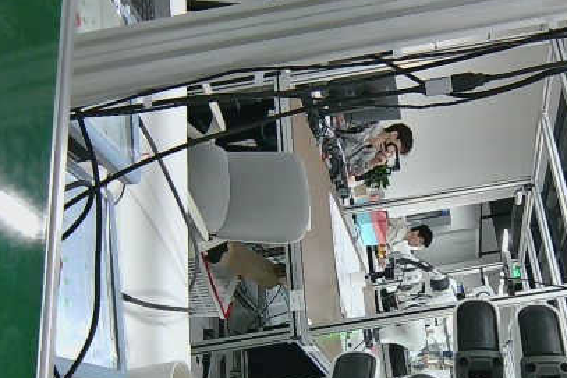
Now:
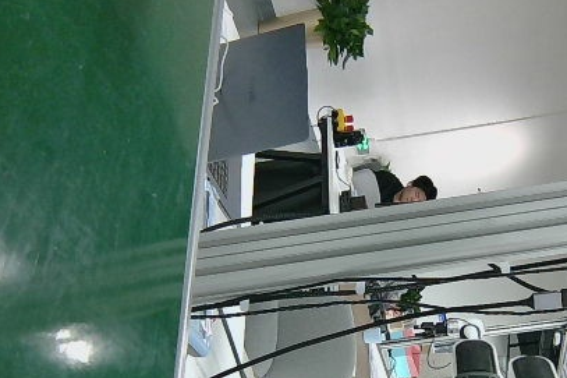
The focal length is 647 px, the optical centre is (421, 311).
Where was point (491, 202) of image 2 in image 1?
out of view
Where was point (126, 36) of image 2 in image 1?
out of view
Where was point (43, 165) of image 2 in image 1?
out of view
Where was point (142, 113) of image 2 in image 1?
out of view
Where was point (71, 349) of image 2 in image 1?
out of view
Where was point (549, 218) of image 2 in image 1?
out of view
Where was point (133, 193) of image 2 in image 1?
out of view
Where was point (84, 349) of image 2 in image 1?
out of view
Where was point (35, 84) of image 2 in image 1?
out of view
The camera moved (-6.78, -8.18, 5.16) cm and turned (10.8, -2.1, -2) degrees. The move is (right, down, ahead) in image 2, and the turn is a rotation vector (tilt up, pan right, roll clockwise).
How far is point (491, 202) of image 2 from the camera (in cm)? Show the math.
Match in image 1: out of view, so can't triangulate
Estimated depth ≈ 56.1 cm
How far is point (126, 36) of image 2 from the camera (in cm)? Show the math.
Match in image 1: out of view, so can't triangulate
Estimated depth ≈ 35.8 cm
